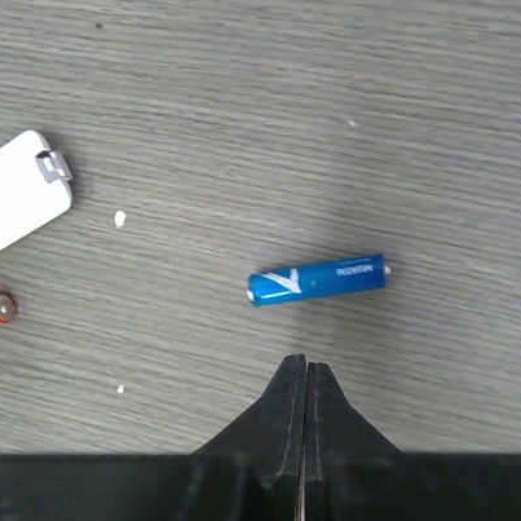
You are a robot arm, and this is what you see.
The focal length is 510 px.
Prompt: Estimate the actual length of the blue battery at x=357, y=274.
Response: around 42mm

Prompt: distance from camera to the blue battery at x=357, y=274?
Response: around 149mm

